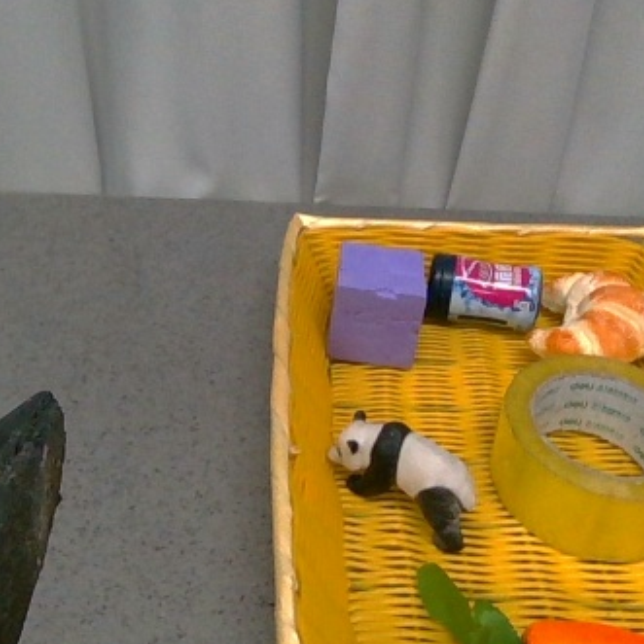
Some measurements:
the tape @ column 590, row 512 lateral position vs fingertips	0.133 m to the right
the tape @ column 590, row 512 along-axis offset from fingertips	0.202 m
remaining TCP advance to the purple block @ column 382, row 286	0.351 m
